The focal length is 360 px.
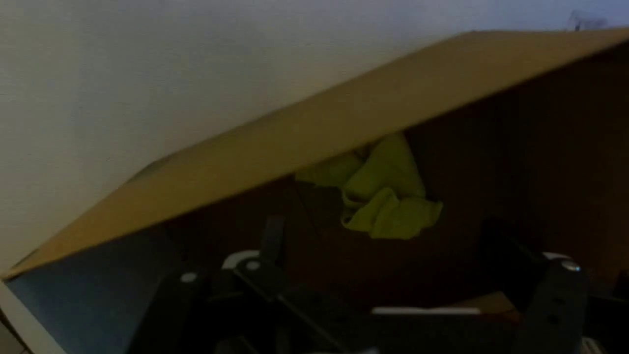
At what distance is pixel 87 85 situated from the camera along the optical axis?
0.479 meters

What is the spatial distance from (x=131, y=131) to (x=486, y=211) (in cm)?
49.6

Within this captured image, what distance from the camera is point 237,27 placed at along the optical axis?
0.442m

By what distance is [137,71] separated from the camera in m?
0.469

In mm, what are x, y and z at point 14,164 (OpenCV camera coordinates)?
(-442, -21, 530)

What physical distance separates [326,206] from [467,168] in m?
0.190

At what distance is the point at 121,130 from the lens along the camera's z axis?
0.503m

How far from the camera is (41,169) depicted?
20.88 inches

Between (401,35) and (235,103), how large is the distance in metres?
0.228

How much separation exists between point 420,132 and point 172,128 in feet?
1.088

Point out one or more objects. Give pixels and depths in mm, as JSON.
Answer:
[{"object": "yellow-green towel", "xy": [393, 212], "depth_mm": 473}]

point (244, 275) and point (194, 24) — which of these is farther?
point (194, 24)

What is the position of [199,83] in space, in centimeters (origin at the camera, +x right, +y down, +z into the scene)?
(-15.2, -12.5, 47.2)

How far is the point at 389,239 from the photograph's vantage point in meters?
0.502

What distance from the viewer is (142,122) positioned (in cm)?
49.7

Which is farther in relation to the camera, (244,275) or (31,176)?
(31,176)

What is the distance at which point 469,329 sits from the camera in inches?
3.53
